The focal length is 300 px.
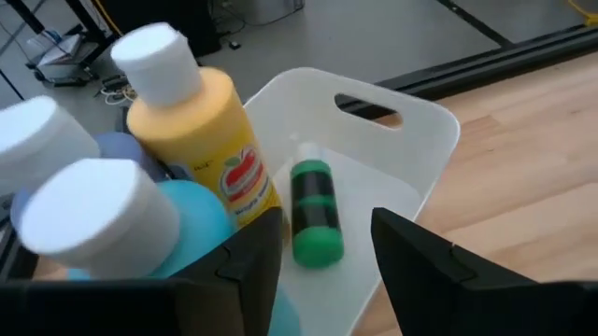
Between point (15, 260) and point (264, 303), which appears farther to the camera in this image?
point (15, 260)

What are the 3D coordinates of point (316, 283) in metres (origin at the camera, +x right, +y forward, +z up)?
(0.010, 0.212, -0.079)

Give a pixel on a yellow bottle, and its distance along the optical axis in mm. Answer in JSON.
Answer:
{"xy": [201, 140], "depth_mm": 125}

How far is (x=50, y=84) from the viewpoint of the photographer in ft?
7.347

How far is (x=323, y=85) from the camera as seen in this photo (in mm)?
238

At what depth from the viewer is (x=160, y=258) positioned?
76 mm

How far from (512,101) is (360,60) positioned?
1651mm

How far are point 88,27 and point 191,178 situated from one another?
2.775 meters

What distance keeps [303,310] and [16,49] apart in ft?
12.769

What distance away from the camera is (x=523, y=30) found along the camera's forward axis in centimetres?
174.1

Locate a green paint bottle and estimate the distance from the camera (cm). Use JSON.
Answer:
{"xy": [315, 214], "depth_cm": 21.0}

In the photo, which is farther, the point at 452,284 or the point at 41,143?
the point at 41,143

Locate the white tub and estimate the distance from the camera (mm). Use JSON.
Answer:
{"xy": [411, 140], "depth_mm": 222}

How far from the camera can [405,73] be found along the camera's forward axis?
1.674m

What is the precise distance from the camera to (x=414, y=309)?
7.5 cm

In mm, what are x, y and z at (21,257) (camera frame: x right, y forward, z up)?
(-230, 247, -71)

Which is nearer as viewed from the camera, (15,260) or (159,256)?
(159,256)

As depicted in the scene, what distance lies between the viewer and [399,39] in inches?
74.35

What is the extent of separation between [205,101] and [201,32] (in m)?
2.233

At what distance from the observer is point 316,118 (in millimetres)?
266

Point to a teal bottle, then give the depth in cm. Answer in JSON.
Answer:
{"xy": [141, 234], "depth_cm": 7.0}
